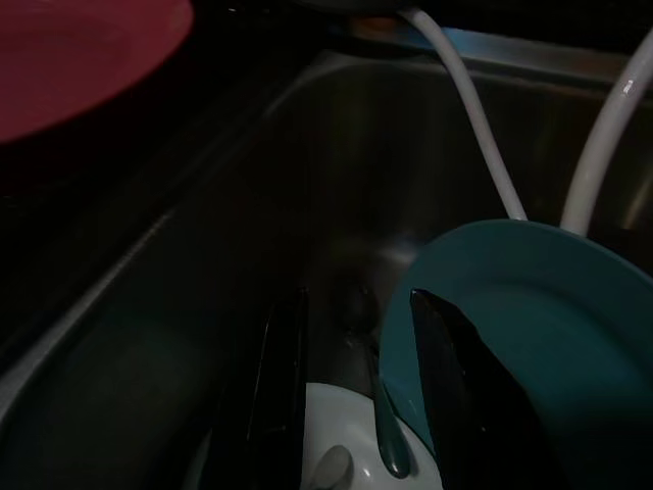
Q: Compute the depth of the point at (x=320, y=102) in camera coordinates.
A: approx. 281 millimetres
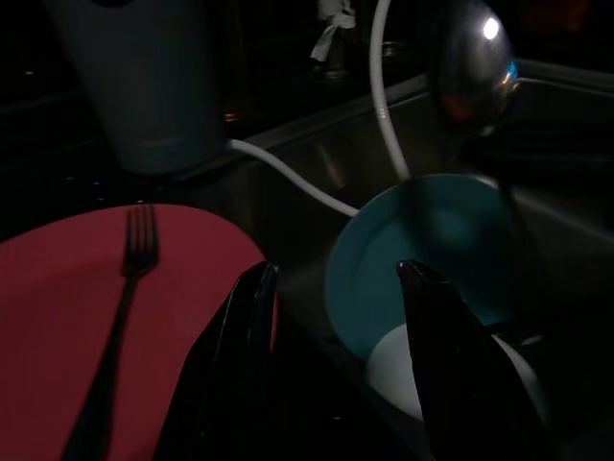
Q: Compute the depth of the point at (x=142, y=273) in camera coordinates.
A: approx. 240 millimetres
